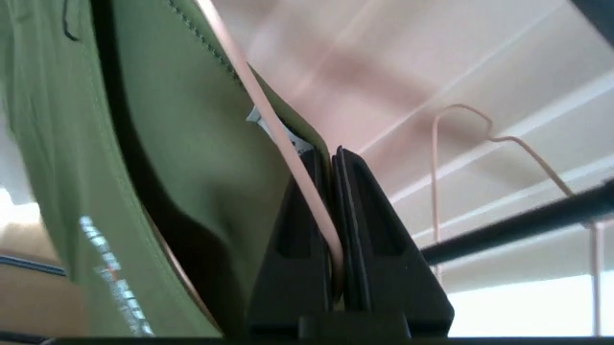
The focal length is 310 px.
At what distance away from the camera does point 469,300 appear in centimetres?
103.3

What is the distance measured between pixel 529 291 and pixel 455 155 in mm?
645

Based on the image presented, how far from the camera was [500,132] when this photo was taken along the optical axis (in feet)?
1.500

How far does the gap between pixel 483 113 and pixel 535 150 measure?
0.405 ft

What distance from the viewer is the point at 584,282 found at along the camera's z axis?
30.62 inches

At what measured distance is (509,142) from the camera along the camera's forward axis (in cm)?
46.9

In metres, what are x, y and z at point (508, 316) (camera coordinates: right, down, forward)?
(0.629, 0.440, 0.940)

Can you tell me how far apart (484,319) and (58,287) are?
126.9 cm

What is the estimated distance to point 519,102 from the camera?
0.403 m

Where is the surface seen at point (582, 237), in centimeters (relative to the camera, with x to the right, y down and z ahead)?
(62.8, 14.4, 68.8)

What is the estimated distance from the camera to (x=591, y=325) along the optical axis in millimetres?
778

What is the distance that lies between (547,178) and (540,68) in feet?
0.876

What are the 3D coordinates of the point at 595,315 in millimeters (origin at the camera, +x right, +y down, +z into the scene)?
(733, 358, 771)

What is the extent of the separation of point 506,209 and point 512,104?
1.070ft

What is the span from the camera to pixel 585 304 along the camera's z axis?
0.787 m

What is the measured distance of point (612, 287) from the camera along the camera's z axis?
0.745 meters

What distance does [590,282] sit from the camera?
2.506ft
